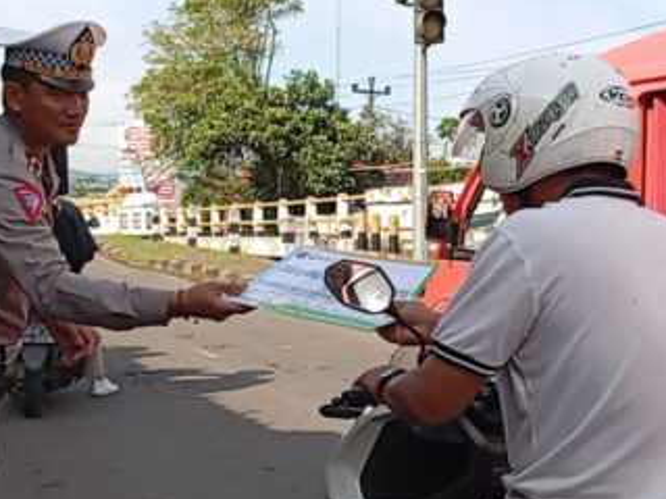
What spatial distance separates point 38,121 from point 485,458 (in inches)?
56.8

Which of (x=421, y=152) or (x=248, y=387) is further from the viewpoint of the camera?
(x=421, y=152)

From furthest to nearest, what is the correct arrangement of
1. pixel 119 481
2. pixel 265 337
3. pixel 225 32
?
pixel 225 32 → pixel 265 337 → pixel 119 481

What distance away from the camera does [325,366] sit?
35.3ft

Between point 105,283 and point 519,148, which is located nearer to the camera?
point 519,148

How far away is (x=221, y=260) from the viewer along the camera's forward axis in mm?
23878

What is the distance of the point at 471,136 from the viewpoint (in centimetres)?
257

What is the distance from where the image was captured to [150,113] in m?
40.4

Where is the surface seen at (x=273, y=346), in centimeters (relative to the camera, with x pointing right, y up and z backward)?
(-59, -96, -1222)

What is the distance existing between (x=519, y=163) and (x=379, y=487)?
45.1 inches

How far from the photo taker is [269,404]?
28.9 ft

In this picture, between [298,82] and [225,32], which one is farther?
[225,32]

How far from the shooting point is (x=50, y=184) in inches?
138

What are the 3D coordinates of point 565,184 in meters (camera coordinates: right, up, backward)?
(0.42, 0.12, -2.24)

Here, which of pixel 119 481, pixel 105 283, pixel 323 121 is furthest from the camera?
pixel 323 121

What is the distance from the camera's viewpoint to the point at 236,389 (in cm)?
944

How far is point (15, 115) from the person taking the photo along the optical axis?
128 inches

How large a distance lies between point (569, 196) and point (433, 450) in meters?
1.11

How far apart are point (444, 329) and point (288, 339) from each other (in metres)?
10.6

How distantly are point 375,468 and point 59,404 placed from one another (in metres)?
6.15

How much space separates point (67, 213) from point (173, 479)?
248 cm

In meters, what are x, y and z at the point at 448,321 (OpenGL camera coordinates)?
(0.20, -0.12, -2.12)

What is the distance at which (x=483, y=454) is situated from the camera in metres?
2.89
